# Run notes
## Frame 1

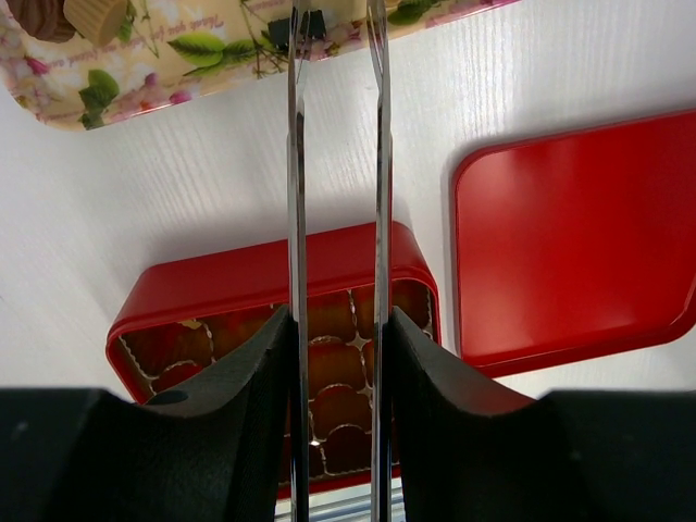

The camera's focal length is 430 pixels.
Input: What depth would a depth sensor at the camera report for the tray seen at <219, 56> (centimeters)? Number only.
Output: 20.6
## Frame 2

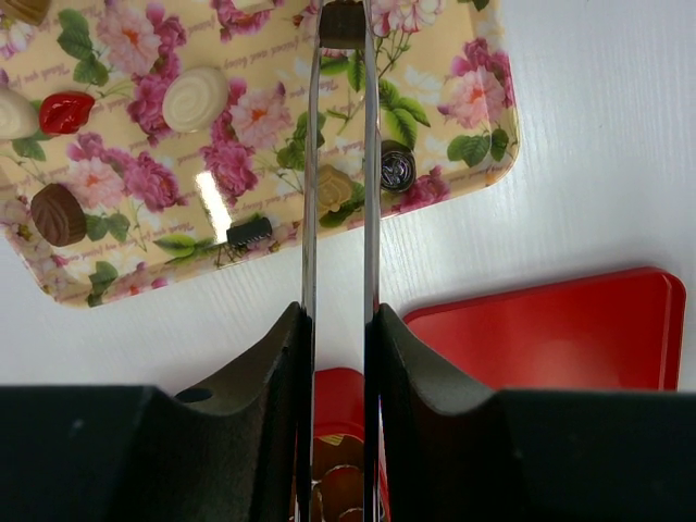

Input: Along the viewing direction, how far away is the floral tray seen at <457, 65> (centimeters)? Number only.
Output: 22.3
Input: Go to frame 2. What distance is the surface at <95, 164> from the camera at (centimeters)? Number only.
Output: 24.3
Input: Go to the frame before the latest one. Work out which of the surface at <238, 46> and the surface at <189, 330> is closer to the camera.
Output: surface at <238, 46>
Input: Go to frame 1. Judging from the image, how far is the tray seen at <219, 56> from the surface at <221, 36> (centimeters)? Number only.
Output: 0.9
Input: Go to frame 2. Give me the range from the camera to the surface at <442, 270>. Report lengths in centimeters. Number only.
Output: 27.2
